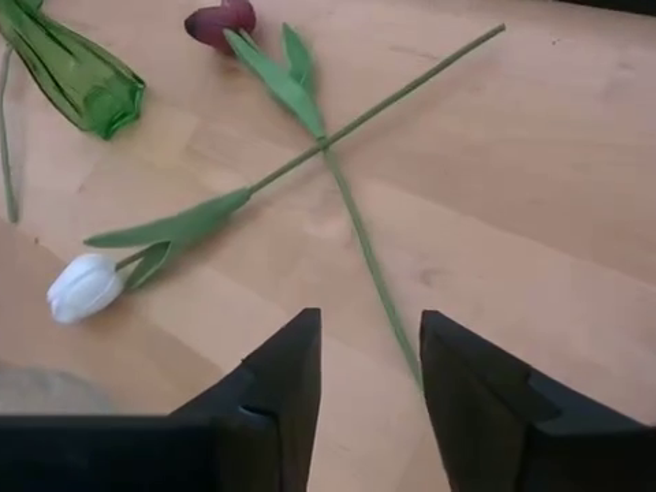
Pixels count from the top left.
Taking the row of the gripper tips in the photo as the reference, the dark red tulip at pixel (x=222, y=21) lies above it.
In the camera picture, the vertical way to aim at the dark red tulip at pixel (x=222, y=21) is up.
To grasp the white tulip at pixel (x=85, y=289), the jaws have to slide left.
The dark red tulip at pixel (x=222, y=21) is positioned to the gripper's left.
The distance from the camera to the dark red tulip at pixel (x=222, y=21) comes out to 32 centimetres.
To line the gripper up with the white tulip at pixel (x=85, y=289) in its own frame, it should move 16 centimetres left and 6 centimetres down.
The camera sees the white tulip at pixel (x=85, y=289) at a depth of 27 centimetres.
